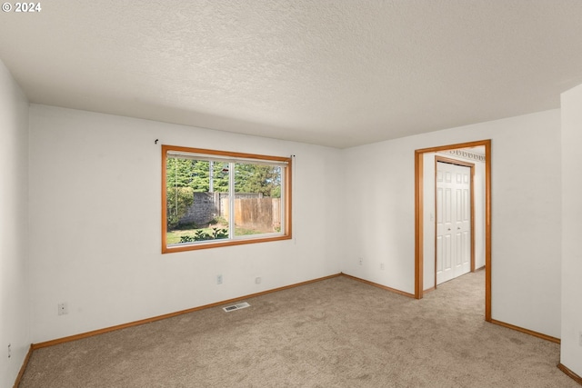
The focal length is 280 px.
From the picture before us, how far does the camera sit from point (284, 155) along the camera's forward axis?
4.44 metres

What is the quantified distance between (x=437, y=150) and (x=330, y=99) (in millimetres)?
2086

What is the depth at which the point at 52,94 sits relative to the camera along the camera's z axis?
2461mm

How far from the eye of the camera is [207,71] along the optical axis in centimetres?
201

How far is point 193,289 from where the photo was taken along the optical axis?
354 cm

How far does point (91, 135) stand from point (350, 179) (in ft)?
12.6

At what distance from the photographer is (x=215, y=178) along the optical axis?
12.8ft

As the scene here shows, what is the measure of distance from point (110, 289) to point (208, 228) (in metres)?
1.31

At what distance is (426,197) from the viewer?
4.22 m

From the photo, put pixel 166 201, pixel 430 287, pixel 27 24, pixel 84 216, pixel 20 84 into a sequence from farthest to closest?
pixel 430 287 → pixel 166 201 → pixel 84 216 → pixel 20 84 → pixel 27 24

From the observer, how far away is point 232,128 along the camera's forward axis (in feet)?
12.1

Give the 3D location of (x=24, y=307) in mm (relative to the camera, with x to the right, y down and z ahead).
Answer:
(-2346, 999, 2434)

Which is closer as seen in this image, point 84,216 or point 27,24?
point 27,24

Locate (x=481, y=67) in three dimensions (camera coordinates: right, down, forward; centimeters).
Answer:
(134, -89, 195)

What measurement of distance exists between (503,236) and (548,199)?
58 cm

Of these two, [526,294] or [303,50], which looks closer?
[303,50]

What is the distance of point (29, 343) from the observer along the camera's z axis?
2.58 metres

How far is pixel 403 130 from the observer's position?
3799 millimetres

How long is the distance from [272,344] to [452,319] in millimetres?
2186

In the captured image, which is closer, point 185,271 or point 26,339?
point 26,339

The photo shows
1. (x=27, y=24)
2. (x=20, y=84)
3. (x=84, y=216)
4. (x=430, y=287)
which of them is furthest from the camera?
(x=430, y=287)

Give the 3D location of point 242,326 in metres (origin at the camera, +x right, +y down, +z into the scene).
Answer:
(-0.55, 1.49, 3.12)

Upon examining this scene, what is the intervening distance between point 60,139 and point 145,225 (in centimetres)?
120
